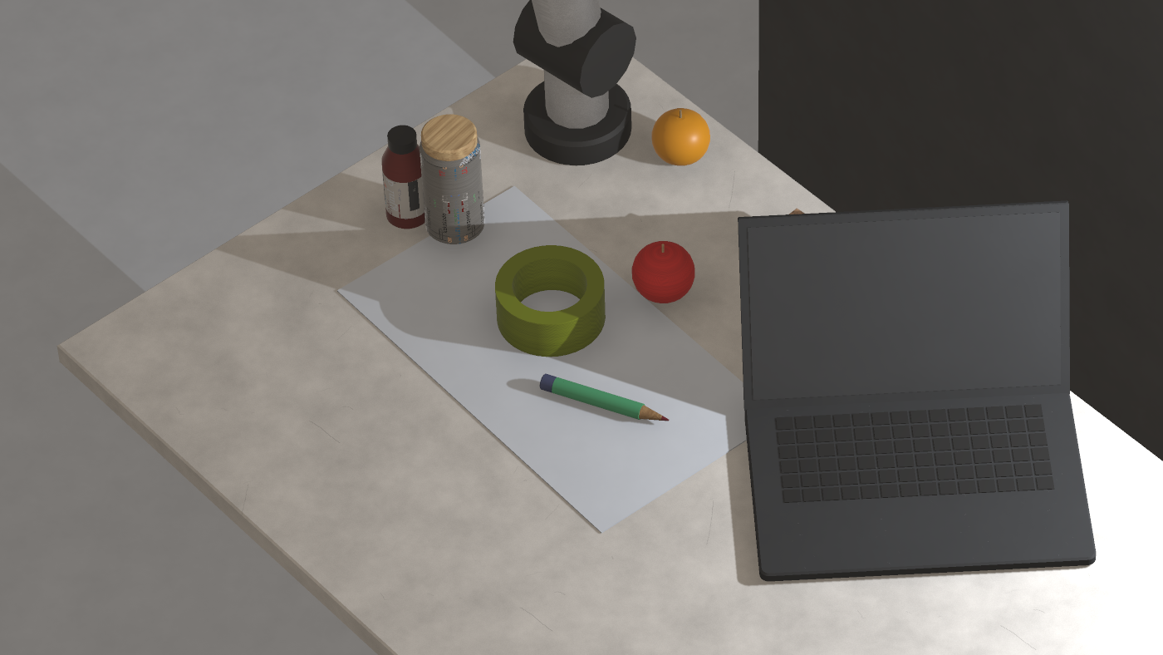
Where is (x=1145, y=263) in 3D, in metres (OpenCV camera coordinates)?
(0.600, -0.068, 4.511)

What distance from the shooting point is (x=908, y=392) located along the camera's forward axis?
4.21 metres

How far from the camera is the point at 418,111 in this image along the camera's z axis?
17.935ft

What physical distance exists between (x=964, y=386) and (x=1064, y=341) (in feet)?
0.35

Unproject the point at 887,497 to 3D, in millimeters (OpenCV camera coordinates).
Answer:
(298, 165, 4131)

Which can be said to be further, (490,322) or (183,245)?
(183,245)

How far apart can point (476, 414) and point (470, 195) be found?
24.9cm

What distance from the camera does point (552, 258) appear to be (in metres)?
4.32

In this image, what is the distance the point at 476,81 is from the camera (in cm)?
550.2

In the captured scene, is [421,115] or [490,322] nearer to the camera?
[490,322]

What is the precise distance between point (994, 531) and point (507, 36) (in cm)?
164.6

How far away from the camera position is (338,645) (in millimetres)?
4867

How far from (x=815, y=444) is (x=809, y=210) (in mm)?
337

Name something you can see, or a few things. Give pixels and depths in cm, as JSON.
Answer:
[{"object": "laptop", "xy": [910, 391], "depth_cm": 421.4}]

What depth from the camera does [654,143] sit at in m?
4.45

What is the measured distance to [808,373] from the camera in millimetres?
4204

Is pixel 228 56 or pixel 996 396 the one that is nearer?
pixel 996 396

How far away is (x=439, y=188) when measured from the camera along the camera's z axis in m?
4.33
